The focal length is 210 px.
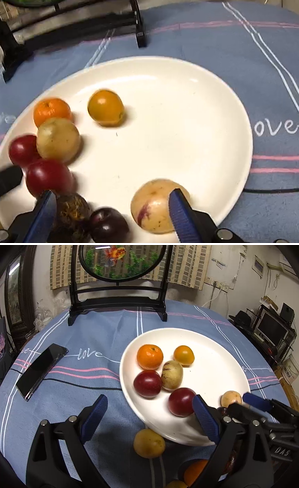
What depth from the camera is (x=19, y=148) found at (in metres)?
0.179

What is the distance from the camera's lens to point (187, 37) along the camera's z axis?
0.369m

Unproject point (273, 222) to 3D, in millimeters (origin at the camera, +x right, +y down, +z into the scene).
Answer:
(98, 72, 128)

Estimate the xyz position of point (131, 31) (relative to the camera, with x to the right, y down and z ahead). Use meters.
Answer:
(-0.038, -0.214, 0.472)

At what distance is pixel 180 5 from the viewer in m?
0.529

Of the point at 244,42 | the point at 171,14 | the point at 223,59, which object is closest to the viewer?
the point at 223,59

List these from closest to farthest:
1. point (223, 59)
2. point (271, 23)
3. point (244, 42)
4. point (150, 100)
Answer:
point (150, 100) < point (223, 59) < point (244, 42) < point (271, 23)

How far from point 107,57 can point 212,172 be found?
11.97 inches

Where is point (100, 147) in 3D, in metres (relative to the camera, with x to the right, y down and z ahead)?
(-0.050, 0.026, 0.211)

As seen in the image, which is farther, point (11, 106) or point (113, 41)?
point (113, 41)

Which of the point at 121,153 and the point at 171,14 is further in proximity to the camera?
the point at 171,14

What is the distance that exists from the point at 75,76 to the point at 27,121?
0.290ft

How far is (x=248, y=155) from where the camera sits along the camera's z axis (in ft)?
0.466

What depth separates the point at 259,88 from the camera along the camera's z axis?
0.235 m

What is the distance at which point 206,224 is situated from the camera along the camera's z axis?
0.084 m

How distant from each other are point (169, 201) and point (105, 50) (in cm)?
36.9

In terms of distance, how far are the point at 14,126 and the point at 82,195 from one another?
0.426ft

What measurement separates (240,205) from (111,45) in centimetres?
38.8

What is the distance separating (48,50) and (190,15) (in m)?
0.363

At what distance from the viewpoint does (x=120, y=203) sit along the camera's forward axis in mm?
162

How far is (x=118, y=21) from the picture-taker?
1.396ft

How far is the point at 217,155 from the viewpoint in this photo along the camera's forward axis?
6.82 inches
